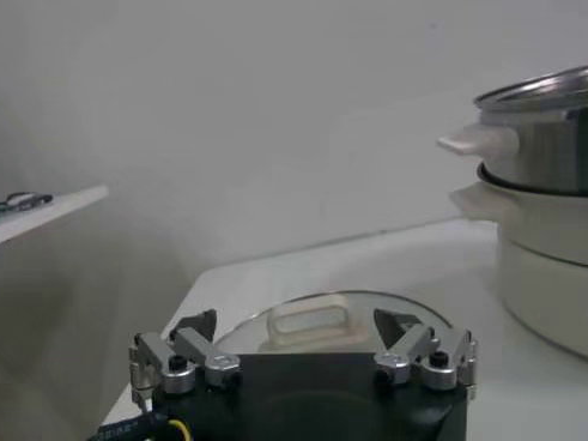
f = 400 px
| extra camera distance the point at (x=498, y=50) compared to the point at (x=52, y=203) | 89 millimetres |
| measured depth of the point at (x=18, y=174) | 747 millimetres |
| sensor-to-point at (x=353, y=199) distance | 722 millimetres |
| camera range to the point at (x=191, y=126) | 702 millimetres |
